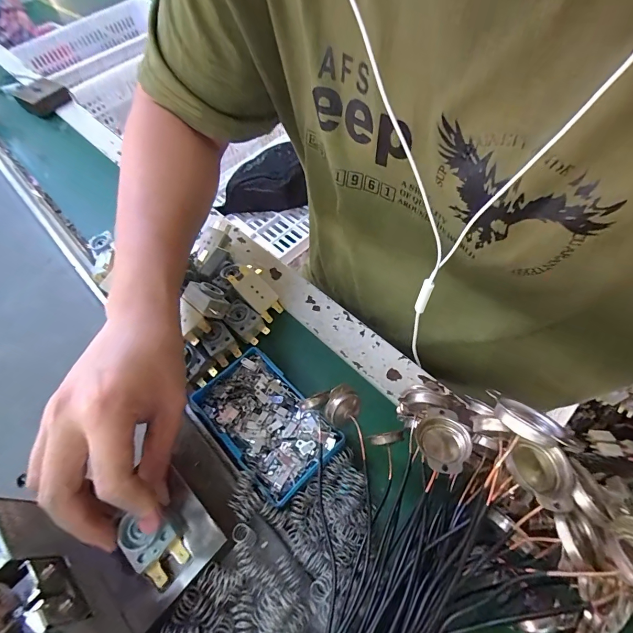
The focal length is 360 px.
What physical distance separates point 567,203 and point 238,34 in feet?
0.808

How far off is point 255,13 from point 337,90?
82 mm

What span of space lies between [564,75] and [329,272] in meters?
0.269

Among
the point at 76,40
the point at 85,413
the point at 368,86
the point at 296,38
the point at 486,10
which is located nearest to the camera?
the point at 486,10

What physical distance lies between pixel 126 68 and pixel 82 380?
4.411ft

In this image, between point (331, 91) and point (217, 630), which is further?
point (331, 91)

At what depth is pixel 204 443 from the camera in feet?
0.903

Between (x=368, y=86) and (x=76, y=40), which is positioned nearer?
(x=368, y=86)

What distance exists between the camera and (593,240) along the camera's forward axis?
0.189 meters

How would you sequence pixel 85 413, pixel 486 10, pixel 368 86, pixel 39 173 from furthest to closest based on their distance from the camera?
pixel 39 173 → pixel 368 86 → pixel 85 413 → pixel 486 10

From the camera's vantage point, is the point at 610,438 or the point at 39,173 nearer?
the point at 39,173

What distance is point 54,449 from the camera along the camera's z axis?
0.188 meters

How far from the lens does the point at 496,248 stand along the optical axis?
23.0 centimetres

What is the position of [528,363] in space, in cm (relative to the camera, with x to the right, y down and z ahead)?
(17.5, 3.9, 29.9)

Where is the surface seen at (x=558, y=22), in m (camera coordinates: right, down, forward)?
(0.099, -0.120, 0.149)

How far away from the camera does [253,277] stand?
0.361m

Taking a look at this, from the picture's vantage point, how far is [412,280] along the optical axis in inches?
12.60

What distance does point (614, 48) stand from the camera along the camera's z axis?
144 millimetres

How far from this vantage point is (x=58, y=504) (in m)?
0.188

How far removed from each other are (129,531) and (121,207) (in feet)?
0.784

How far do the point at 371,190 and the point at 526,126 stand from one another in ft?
0.411

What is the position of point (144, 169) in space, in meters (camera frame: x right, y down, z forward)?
(-0.150, -0.128, 0.316)

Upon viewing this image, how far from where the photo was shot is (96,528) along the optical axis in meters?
0.201
